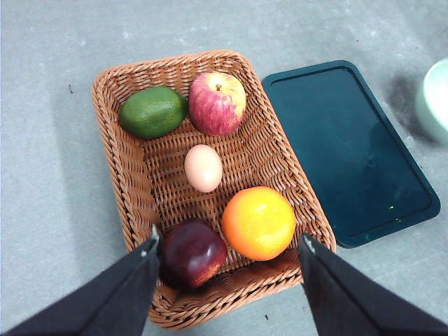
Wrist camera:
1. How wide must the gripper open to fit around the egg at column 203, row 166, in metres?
0.044 m wide.
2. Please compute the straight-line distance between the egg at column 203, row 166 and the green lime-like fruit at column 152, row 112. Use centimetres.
Close to 8.6 cm.
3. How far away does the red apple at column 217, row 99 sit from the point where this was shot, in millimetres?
About 362 mm.
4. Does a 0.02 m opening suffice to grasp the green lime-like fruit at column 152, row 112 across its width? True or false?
false
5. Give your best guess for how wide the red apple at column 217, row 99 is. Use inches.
Approximately 2.6 in.
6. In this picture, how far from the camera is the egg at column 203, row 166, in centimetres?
It's 35.8 cm away.
